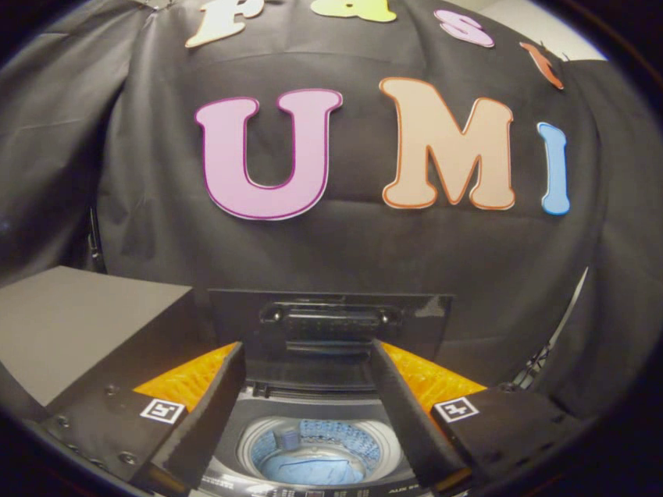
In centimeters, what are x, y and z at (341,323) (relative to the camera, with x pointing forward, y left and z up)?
(33.9, -1.5, -11.8)

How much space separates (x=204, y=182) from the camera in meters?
0.471

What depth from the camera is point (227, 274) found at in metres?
0.527

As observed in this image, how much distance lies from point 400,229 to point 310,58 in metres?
0.452

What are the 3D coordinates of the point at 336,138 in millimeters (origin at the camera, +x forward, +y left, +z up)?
(437, -13, 235)

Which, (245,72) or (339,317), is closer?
(339,317)

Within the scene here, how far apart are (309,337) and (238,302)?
0.379 ft

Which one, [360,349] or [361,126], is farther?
[361,126]

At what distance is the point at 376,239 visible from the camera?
49.5 cm

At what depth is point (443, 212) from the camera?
0.476 metres

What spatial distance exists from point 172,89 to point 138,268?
0.530 m

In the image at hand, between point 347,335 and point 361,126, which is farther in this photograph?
point 361,126

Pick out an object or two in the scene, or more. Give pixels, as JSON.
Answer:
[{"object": "dark control panel", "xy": [317, 496]}]

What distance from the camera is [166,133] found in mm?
436

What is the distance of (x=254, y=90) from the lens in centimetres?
40.6

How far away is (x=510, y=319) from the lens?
55.6 cm

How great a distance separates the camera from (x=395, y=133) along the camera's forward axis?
0.431 metres

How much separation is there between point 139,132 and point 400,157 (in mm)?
611
